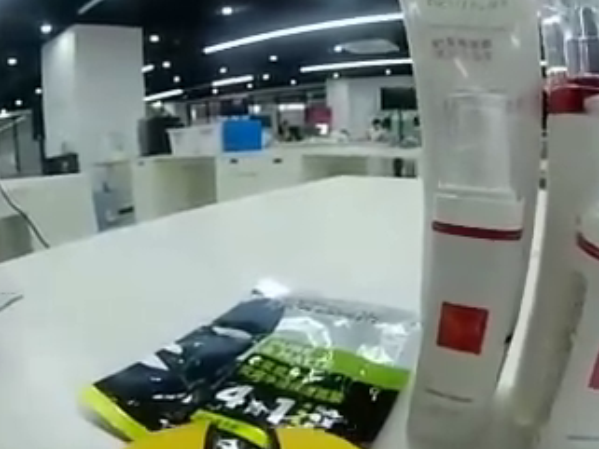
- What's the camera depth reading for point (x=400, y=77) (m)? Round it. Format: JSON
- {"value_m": 5.4}
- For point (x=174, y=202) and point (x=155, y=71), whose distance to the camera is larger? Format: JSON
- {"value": "point (x=155, y=71)"}
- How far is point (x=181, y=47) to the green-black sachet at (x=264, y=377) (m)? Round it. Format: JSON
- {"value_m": 5.7}
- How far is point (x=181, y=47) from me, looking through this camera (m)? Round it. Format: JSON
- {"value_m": 5.0}
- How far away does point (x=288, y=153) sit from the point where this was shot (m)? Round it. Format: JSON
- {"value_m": 2.7}
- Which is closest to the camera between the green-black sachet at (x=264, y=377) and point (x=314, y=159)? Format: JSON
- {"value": "green-black sachet at (x=264, y=377)"}
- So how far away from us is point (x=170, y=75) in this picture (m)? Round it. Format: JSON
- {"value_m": 5.1}
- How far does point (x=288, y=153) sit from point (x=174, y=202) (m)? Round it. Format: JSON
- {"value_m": 1.3}
